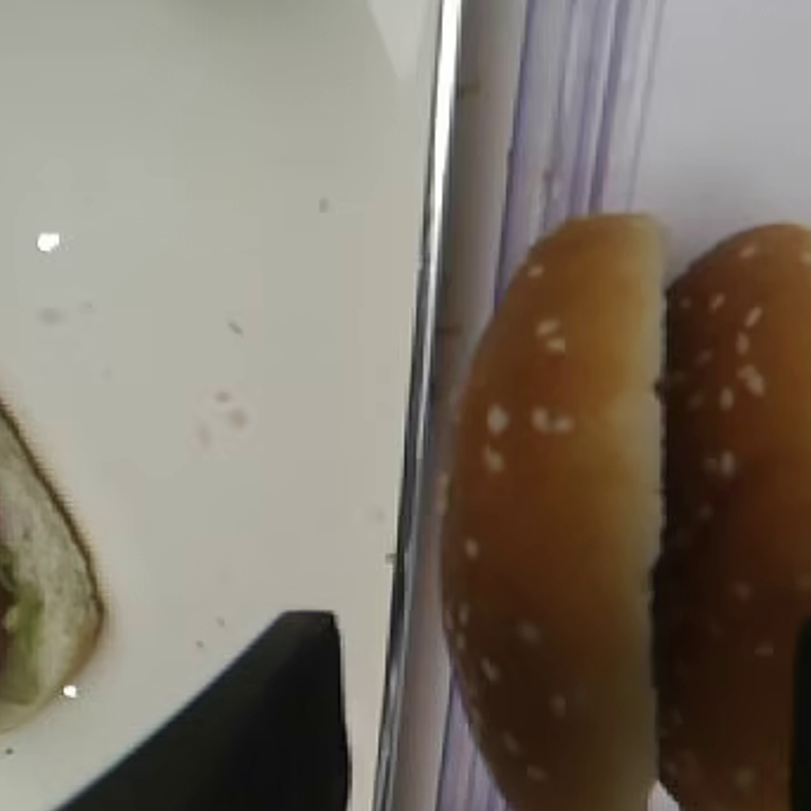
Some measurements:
How far off is the sesame bun at pixel (552, 509) from the hand's fingertips? Answer in cm. Answer in JSON.
Answer: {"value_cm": 2}
